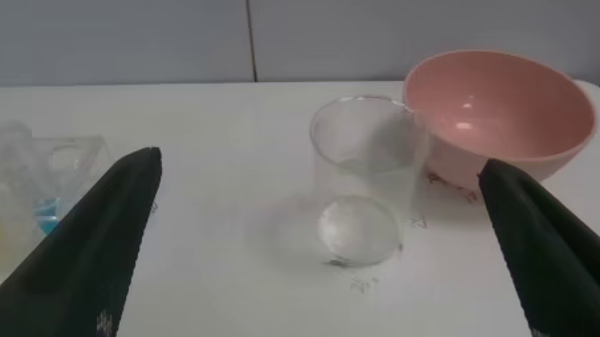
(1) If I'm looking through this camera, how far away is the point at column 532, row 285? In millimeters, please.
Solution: 96 millimeters
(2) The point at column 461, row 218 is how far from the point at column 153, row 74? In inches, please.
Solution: 14.6 inches
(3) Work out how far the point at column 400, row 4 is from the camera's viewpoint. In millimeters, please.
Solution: 444 millimeters
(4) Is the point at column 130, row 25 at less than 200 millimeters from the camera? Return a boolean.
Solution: False
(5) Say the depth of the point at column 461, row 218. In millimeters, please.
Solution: 367 millimeters
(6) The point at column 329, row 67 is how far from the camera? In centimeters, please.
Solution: 49.6 centimeters
